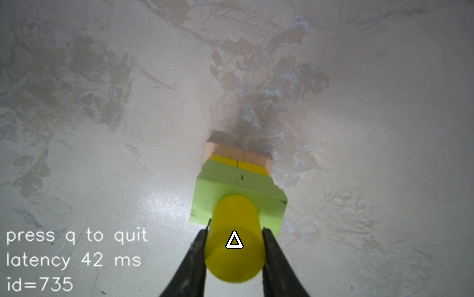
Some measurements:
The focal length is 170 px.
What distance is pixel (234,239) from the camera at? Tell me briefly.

0.079m, roughly.

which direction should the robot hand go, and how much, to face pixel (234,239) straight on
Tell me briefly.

0.001m right and 0.016m up should do it.

